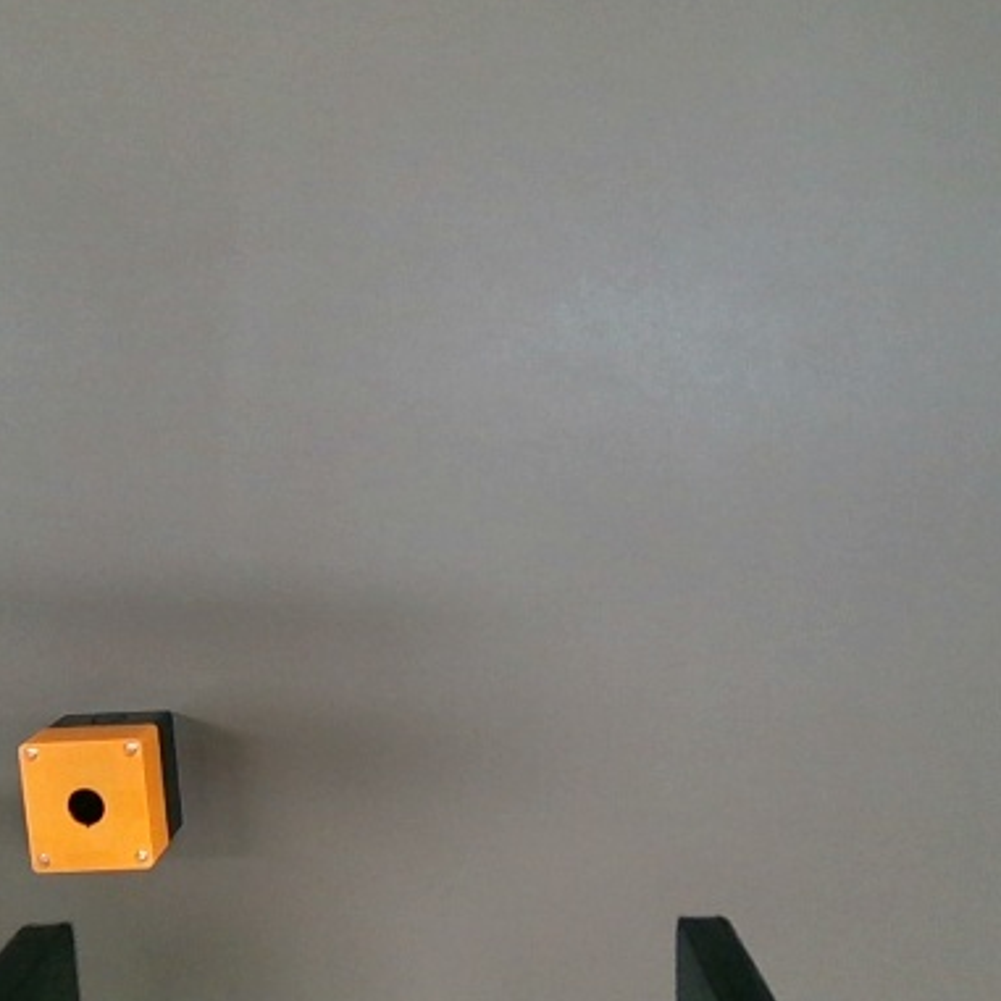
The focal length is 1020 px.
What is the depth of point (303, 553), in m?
0.622
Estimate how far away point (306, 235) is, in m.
0.597
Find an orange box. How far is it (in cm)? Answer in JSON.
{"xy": [103, 802], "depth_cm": 58.7}
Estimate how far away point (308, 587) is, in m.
0.625
